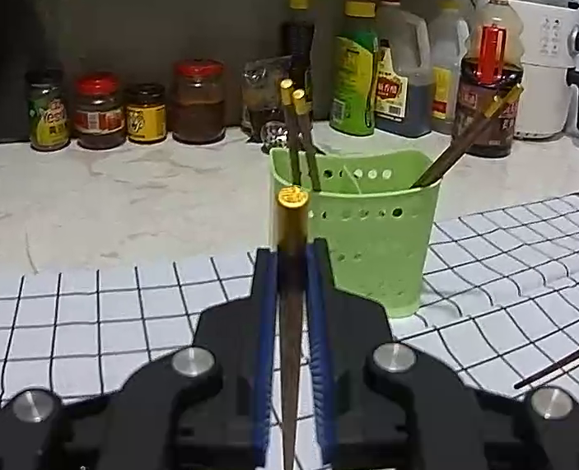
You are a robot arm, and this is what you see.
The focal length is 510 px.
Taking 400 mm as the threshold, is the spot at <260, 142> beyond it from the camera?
yes
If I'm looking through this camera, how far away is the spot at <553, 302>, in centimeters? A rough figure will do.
46
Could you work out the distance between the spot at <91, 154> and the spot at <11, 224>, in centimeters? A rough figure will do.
24
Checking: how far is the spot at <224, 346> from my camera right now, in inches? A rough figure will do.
4
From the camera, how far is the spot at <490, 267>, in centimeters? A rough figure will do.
53
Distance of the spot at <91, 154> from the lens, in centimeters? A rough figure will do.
77
